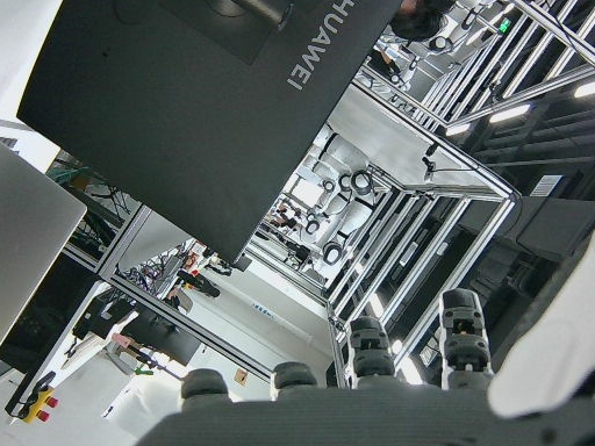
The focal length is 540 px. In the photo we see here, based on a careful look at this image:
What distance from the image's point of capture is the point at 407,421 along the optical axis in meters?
0.096

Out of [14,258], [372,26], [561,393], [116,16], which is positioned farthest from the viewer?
[14,258]

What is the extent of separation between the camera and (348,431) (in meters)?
0.097

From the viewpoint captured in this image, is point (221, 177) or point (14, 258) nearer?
point (221, 177)

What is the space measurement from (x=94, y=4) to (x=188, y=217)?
257mm

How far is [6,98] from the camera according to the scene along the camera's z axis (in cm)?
83.9

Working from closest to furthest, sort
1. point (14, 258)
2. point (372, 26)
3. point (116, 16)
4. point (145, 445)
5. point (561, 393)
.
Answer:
point (561, 393) < point (145, 445) < point (372, 26) < point (116, 16) < point (14, 258)

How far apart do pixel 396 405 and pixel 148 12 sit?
0.593 m

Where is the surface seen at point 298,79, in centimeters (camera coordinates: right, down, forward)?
(0.1, -15.4, 58.4)

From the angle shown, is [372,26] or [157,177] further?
[157,177]

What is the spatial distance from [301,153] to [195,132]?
0.121 metres

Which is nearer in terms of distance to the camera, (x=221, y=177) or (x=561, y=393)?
(x=561, y=393)

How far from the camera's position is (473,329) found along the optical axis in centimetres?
21.0

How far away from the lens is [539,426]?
0.080 m

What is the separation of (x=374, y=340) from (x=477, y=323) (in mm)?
44

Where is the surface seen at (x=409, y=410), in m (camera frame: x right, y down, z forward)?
(0.021, 0.035, 0.098)

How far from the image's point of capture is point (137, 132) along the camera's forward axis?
0.628m

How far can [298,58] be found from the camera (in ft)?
1.903

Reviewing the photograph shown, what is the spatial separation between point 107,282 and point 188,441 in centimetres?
218.9

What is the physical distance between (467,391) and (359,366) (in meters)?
0.107

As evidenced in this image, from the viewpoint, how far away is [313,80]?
583 mm

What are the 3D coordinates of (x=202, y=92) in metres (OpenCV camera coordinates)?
(-0.104, -0.144, 0.602)

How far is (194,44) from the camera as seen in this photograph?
0.595m
